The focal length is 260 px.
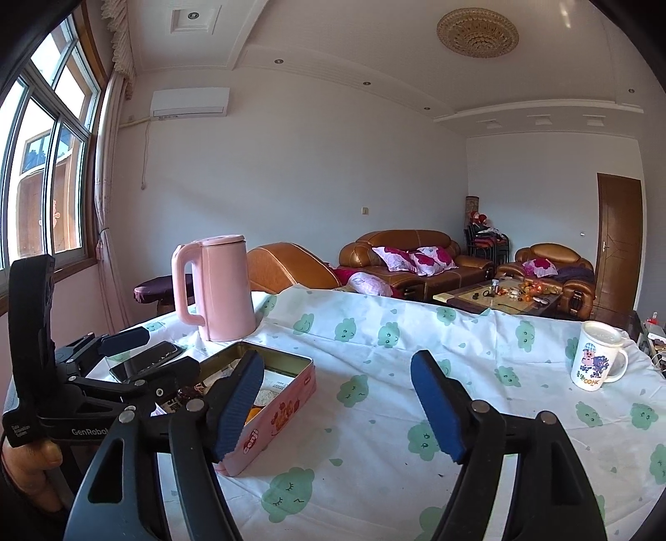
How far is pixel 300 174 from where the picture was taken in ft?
8.416

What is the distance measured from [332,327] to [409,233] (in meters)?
2.989

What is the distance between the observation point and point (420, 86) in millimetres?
2476

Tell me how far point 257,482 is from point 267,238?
8.237ft

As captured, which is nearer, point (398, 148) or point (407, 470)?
point (407, 470)

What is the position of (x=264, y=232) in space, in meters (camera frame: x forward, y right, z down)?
(2.495, -0.727, -0.550)

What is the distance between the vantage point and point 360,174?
9.658 ft

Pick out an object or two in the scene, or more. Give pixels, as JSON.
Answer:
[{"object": "mug", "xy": [596, 358]}]

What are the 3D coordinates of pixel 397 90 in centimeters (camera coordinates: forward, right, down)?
(263.2, 82.4, -266.3)

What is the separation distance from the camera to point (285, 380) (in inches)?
14.65

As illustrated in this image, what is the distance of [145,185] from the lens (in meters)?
1.747

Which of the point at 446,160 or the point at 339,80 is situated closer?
the point at 339,80

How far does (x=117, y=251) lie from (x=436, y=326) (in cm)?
257.1

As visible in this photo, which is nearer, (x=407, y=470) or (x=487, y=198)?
(x=407, y=470)

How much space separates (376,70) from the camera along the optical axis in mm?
2203

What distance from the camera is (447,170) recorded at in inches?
148.75

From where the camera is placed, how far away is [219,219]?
2.230 meters

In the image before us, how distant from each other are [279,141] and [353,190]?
3.500 feet
